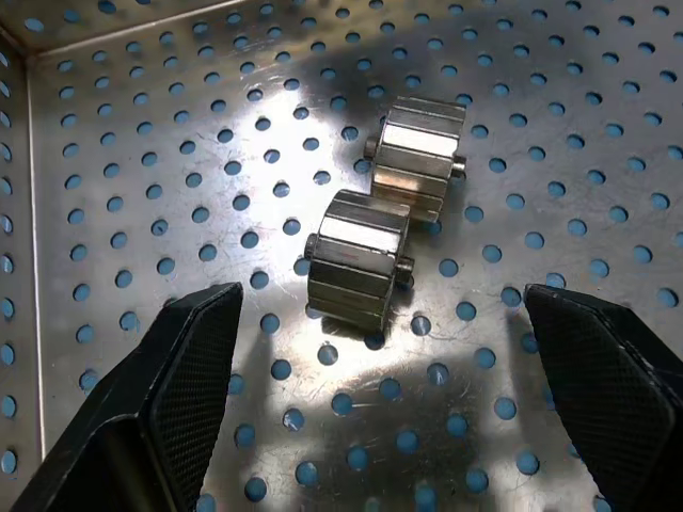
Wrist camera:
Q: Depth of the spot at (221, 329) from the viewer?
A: 3.5 inches.
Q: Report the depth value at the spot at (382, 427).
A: 4.4 inches.
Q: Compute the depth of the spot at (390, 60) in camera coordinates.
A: 6.3 inches.
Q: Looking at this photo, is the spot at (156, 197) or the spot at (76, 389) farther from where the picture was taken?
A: The spot at (156, 197).
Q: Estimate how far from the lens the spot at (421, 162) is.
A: 4.4 inches.
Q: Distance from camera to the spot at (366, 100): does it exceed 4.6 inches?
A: Yep.
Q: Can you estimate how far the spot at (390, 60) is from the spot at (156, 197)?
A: 3.9 inches.
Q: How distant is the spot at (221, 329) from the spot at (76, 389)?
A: 2.5 inches.
